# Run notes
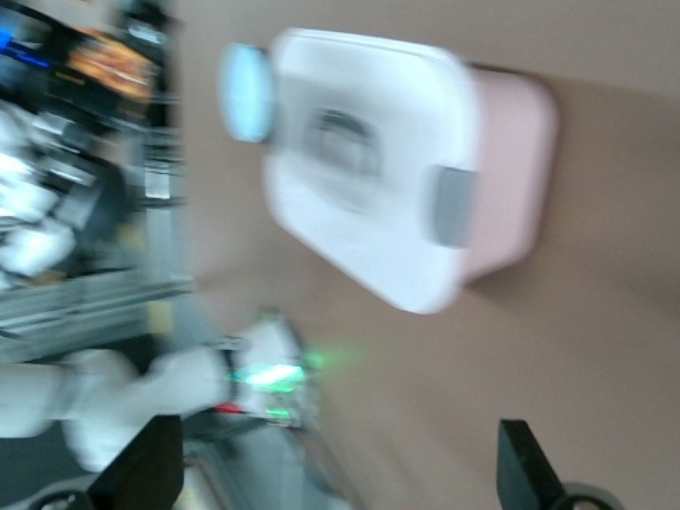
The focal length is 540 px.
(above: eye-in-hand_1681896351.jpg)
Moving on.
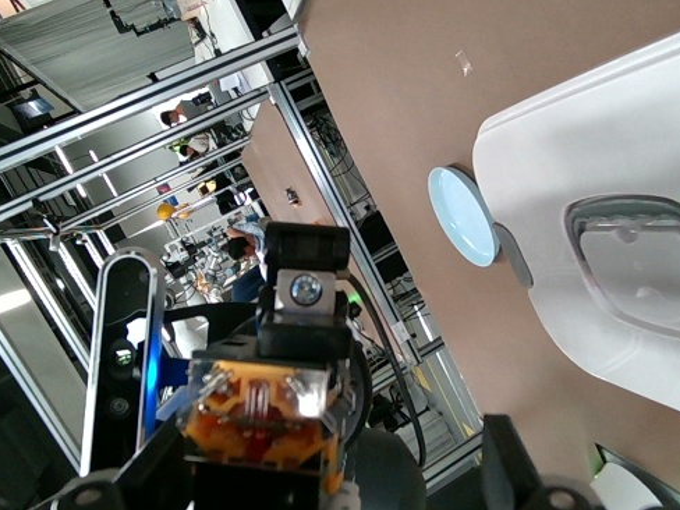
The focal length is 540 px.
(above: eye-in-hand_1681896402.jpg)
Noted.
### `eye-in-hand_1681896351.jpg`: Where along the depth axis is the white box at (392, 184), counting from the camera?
19.2 inches.

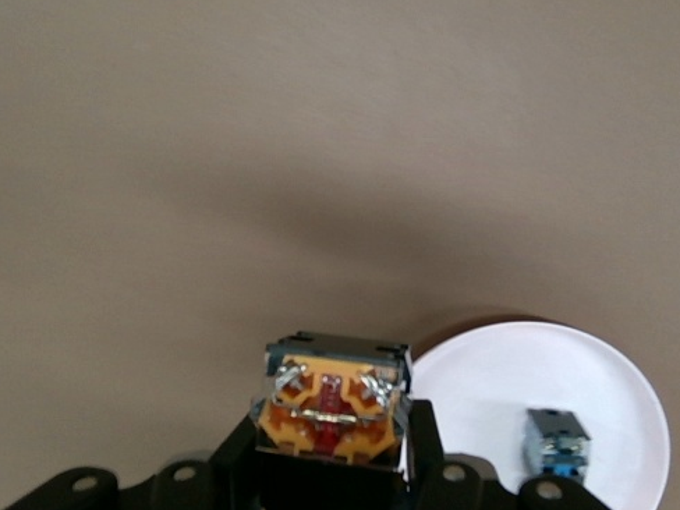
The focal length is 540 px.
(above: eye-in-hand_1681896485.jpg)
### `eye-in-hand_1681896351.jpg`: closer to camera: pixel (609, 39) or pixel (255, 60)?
Pixel (609, 39).

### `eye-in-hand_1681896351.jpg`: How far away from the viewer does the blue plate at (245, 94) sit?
41.4 inches.

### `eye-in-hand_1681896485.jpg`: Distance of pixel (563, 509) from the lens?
4.0 inches.

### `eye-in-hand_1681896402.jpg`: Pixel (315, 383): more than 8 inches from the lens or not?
No.

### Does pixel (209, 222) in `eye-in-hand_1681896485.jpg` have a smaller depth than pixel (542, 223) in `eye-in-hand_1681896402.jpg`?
Yes.

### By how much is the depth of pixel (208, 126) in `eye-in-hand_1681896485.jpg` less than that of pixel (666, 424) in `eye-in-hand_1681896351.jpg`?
5.5 inches.

